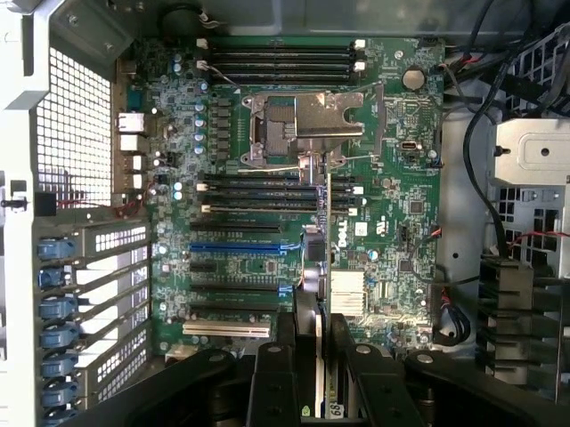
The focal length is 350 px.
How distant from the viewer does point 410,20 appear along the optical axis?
0.303 metres

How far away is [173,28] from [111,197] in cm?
16.6

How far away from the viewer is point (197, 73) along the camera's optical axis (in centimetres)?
34.0

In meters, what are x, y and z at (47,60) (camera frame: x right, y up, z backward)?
(-0.144, 0.096, -0.211)

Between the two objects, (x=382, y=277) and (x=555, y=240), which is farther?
(x=382, y=277)

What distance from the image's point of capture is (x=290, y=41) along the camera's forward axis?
334 mm

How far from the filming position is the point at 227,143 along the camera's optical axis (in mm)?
338

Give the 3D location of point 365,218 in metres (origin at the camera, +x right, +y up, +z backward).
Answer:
(0.079, -0.001, -0.341)

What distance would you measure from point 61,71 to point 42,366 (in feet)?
0.653

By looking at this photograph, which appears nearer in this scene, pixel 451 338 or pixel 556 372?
pixel 556 372

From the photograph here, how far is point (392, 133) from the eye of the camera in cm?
33.4

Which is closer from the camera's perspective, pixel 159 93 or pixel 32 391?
pixel 32 391

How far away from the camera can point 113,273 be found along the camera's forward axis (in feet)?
0.943

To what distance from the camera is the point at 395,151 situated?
335 millimetres

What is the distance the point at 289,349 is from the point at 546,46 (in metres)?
0.327

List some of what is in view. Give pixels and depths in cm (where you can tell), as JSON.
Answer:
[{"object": "gpu", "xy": [322, 268], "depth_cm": 14.8}, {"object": "CPU socket", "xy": [307, 121]}, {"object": "motherboard", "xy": [401, 205], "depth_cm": 33.8}]

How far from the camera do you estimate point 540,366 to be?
267mm

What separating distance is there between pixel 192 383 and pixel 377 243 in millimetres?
278
